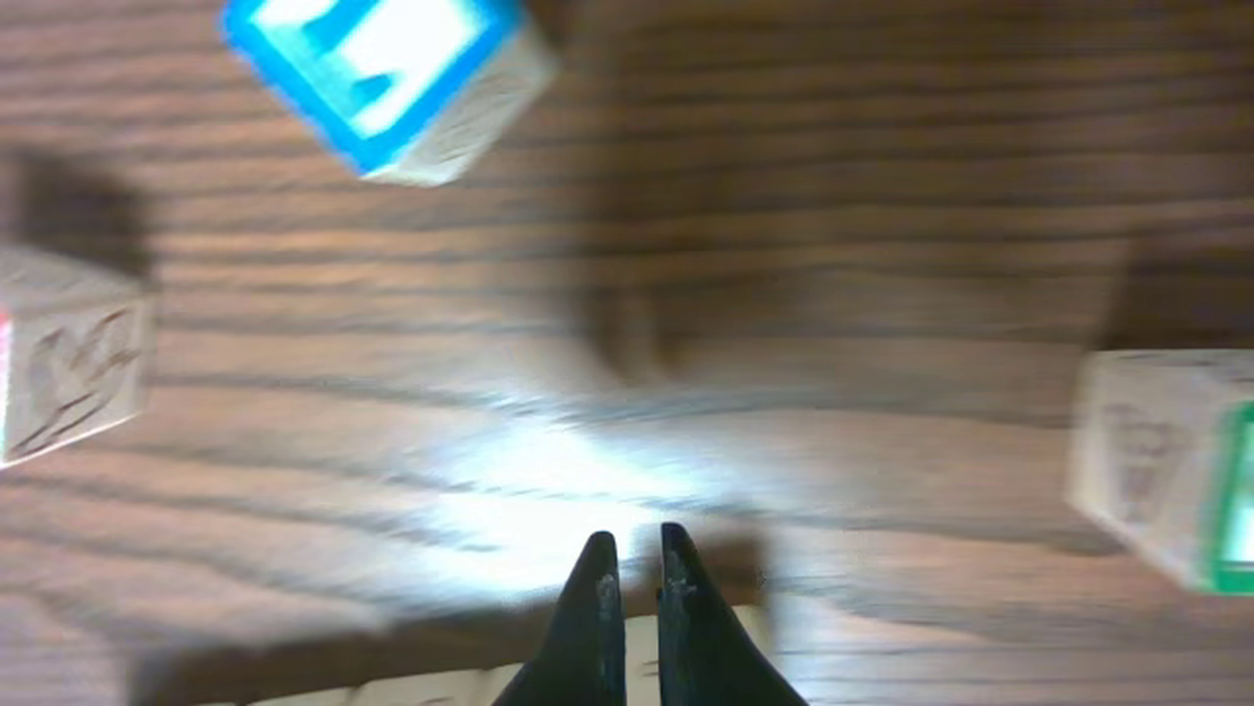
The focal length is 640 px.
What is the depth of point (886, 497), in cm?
12.6
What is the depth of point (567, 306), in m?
0.123
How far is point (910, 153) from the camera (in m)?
0.113
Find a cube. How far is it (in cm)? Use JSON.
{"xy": [75, 310], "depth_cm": 11.2}
